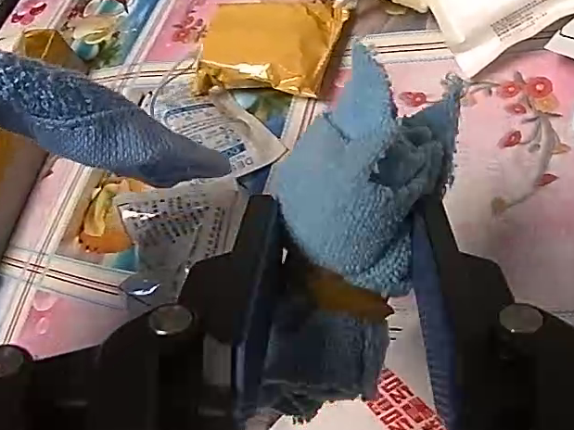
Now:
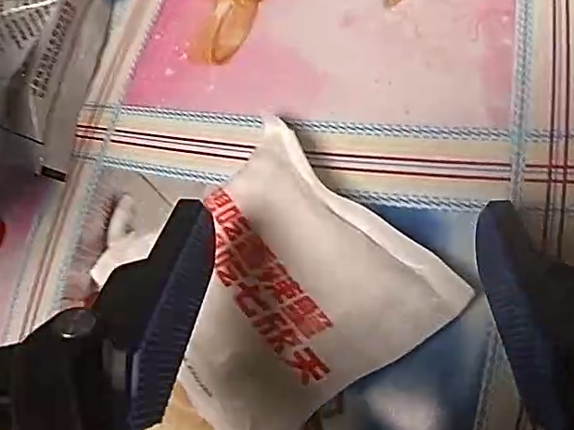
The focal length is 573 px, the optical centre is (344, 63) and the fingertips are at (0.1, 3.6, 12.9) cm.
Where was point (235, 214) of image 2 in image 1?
[398, 384]
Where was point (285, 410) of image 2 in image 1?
out of view
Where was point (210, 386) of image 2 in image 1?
out of view
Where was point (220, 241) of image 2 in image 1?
[387, 403]
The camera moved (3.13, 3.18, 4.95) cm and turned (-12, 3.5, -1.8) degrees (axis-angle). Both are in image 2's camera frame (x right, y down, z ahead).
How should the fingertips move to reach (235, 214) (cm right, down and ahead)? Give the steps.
Same point in image 1: (398, 384)
Lens distortion: too large to triangulate
Estimated depth ≈ 13.7 cm
Right of the camera = (x − centre x) × depth / focal length = (235 − 344) × 13.7 / 573 = -2.6 cm
Down from the camera = (y − centre y) × depth / focal length = (214 − 63) × 13.7 / 573 = 3.6 cm
Offset = (right, down, depth) − fingertips = (-2.6, 3.6, 13.7) − (0.1, 3.6, 12.9) = (-2.7, 0.0, 0.8) cm
Between the fingers? maybe
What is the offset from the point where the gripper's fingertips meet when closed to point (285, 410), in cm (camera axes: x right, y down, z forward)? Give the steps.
Same point in image 1: out of view, so can't triangulate
Estimated depth ≈ 11.0 cm
Right of the camera ≈ -1.3 cm
Down from the camera ≈ 7.7 cm
Offset = (right, down, depth) − fingertips = (-1.3, 7.7, 11.0) − (0.1, 3.6, 12.9) = (-1.4, 4.1, -1.9) cm
Between the fingers? no
